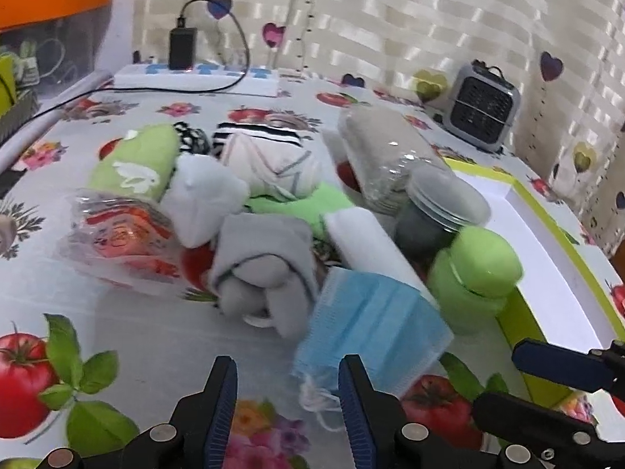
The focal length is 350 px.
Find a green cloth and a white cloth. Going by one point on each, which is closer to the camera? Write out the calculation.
Green cloth: pixel (138, 167), depth ≈ 24.4 cm
White cloth: pixel (205, 190), depth ≈ 21.3 cm
Comparison: 21.3 < 24.4
Answer: white cloth
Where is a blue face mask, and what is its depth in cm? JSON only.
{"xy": [378, 319], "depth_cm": 17.2}
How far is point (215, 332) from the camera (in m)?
0.196
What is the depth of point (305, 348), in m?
0.170
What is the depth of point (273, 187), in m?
0.261
